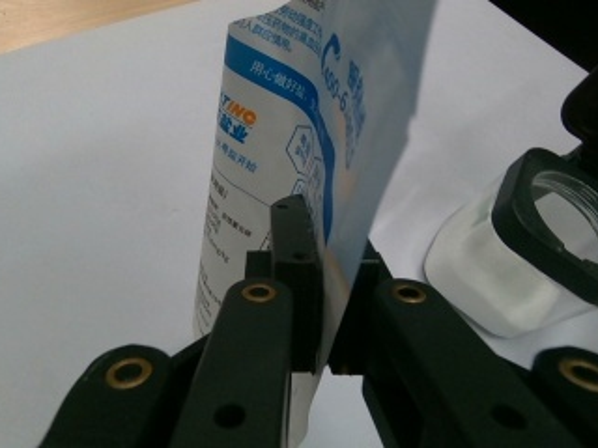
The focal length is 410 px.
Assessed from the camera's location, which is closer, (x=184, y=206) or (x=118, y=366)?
(x=118, y=366)

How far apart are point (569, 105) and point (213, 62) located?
0.779 ft

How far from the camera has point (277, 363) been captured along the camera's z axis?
0.058 meters

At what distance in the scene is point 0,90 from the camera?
235 mm

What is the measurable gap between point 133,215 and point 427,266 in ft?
0.593

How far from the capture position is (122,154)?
240 millimetres

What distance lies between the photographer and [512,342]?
26.3 cm

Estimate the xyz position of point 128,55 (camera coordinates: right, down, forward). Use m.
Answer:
(-0.127, -0.125, 0.288)

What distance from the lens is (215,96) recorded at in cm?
29.4

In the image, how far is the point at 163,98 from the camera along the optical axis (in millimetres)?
276

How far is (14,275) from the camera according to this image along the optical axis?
0.598 ft

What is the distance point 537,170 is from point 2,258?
27.7cm

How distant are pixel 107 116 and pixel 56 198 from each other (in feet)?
0.229

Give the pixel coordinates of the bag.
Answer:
[290,140]

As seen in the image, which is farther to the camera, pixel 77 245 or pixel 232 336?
pixel 77 245

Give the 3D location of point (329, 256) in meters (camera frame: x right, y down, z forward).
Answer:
(0.006, 0.007, 0.083)

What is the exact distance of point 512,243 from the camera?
20.4cm

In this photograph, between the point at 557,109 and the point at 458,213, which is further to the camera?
the point at 557,109
